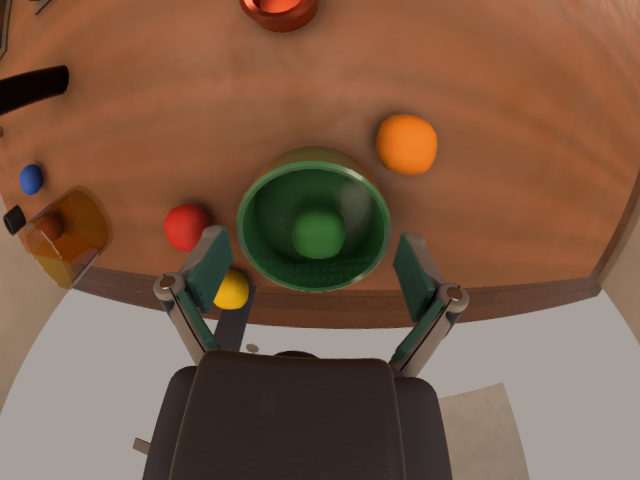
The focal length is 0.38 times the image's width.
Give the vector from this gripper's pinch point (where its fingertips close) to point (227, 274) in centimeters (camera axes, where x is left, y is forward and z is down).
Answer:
(6.9, 4.5, 2.4)

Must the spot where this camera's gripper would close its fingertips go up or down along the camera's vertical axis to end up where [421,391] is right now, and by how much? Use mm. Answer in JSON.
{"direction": "down", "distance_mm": 33}

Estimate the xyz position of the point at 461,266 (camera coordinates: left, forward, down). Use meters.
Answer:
(-0.127, 0.192, 0.024)

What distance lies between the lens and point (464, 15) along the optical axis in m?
0.082

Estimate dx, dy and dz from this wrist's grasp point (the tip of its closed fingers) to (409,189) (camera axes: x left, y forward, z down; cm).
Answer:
(-6.4, 1.7, -3.7)

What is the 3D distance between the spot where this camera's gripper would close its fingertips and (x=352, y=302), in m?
1.349

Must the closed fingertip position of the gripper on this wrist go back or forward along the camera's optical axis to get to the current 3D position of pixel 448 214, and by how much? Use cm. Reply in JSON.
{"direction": "forward", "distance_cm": 2.6}

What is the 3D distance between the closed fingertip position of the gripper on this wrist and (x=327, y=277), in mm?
41

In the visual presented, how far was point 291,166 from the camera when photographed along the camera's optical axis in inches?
4.45

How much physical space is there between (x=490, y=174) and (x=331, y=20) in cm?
14.5

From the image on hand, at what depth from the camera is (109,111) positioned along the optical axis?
114mm

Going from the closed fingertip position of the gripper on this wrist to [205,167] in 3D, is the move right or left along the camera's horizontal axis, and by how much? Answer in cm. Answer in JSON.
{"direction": "left", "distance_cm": 7.2}

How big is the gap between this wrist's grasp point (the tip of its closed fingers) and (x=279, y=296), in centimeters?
132.5

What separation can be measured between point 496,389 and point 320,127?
459.8 cm

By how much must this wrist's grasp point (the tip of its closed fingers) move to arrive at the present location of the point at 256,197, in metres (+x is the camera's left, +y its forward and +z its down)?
(0.038, 0.018, -0.031)

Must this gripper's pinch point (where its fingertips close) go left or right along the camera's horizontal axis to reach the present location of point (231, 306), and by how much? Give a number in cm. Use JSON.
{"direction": "left", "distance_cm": 6.7}

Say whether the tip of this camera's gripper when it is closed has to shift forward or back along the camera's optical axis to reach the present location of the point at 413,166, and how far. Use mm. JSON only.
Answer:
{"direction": "back", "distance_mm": 21}

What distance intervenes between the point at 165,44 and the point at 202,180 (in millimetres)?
99

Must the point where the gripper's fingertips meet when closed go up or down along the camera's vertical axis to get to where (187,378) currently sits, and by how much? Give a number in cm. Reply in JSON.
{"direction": "down", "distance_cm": 3.1}

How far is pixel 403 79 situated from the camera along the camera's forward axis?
0.369 feet
